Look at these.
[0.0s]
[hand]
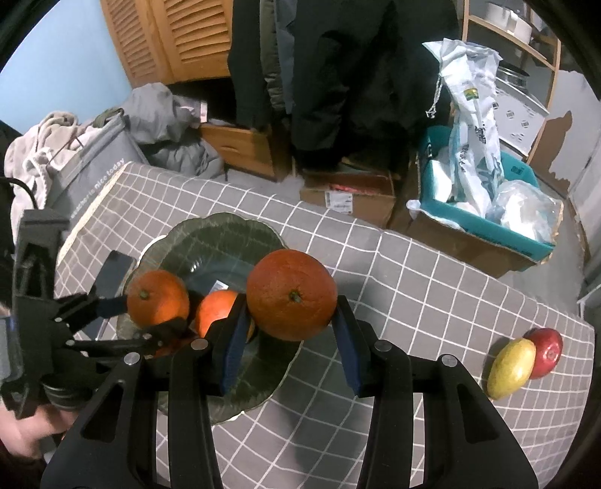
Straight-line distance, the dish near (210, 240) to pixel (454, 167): 46.2 cm.
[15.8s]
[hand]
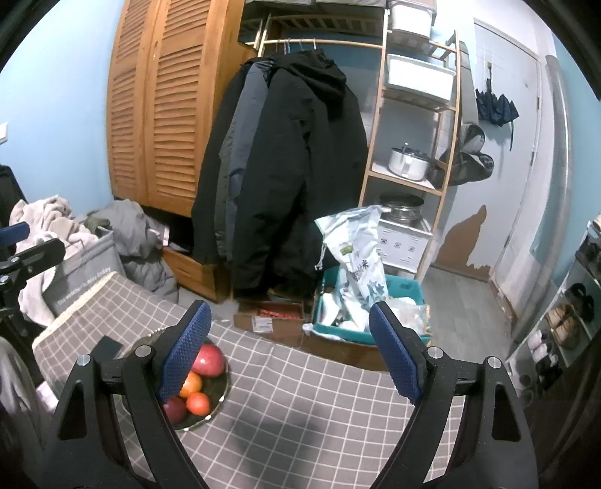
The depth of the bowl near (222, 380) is 36.5 cm.
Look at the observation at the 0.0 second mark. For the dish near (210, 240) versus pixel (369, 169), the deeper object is pixel (369, 169).
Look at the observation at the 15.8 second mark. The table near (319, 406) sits 37.2 cm from the camera.
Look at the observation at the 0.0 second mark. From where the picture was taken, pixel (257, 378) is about 20.8 cm away.
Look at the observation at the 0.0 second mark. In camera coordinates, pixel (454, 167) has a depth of 35.9 cm.
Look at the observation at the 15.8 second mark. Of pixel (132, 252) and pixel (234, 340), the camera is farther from pixel (132, 252).
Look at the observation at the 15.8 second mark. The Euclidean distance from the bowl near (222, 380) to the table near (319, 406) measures 19.5 cm.
